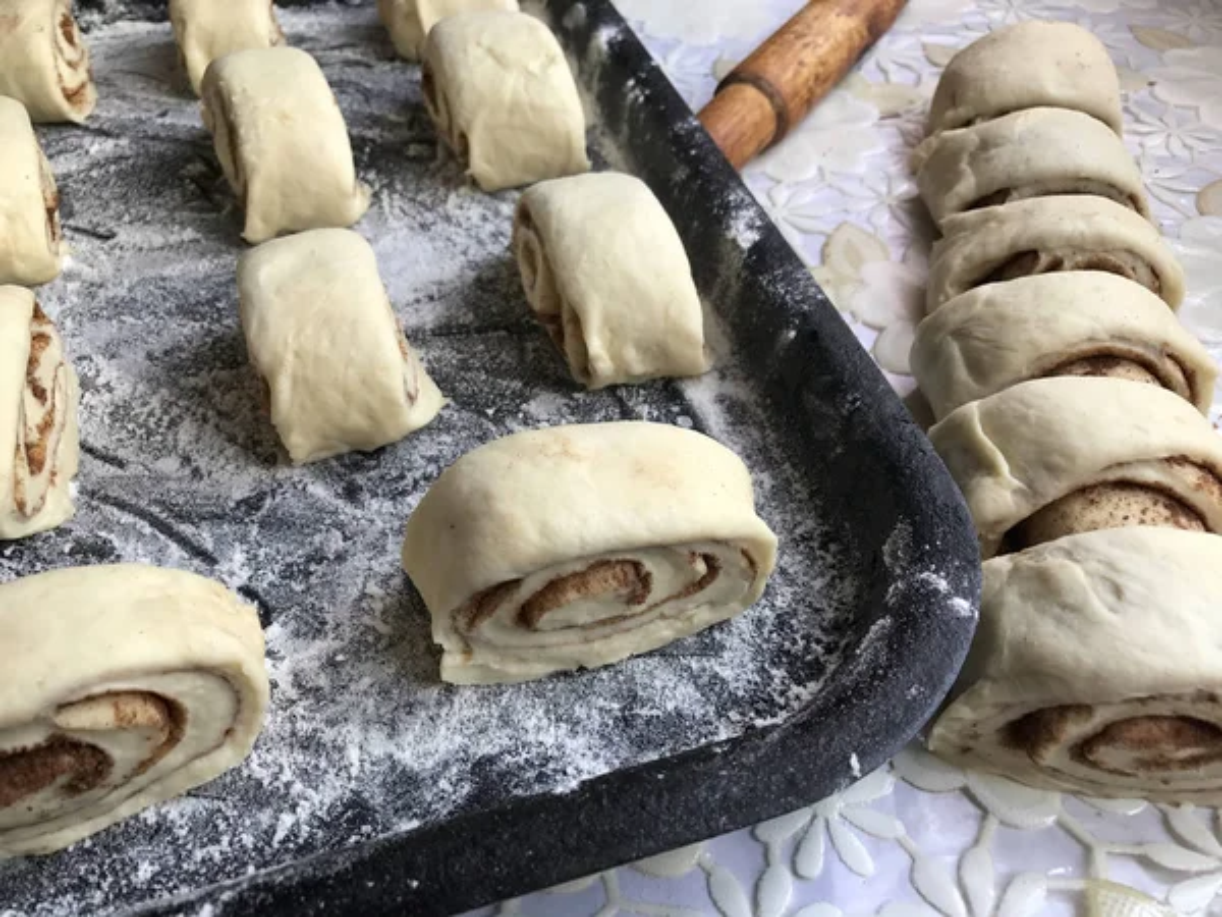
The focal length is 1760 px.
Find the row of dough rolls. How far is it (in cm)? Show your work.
Pixel: (1072, 433)
Opposite edges: (1017, 29), (1115, 793)
Size in pixels = sqrt((1115 - 1017)^2 + (793 - 29)^2) = 770 px
Actual size: about 17.6 cm
Distance from the camera = focal length * actual size / size in pixels = 1760 * 17.6 / 770 = 40.2 cm
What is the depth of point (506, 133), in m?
0.468
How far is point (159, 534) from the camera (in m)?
0.395
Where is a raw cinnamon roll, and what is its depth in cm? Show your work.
Pixel: (583, 549)
Opposite edges: (416, 581), (754, 512)
Size in pixels = sqrt((754 - 416)^2 + (581 - 512)^2) = 345 px
Actual size: about 7.2 cm
Distance from the camera = focal length * actual size / size in pixels = 1760 * 7.2 / 345 = 36.7 cm
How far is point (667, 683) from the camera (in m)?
0.374
